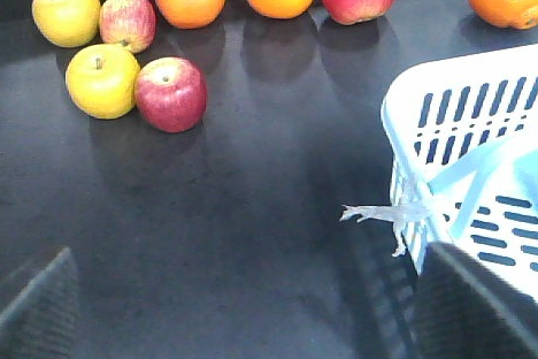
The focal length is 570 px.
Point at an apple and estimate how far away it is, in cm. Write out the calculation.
Location: (171, 98)
Endpoints: (170, 56), (170, 132)
Size in pixels = 132 - 56 = 76 px
Physical size ≈ 8.1 cm
Depth = focal length * physical size / size in pixels = 570 * 8.1 / 76 = 60.8 cm
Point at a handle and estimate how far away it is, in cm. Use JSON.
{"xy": [481, 163], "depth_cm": 32.7}
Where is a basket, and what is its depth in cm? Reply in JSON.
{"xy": [510, 138], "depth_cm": 31.3}
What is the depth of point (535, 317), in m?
0.09
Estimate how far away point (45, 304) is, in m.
0.10
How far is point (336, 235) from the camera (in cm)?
54.3
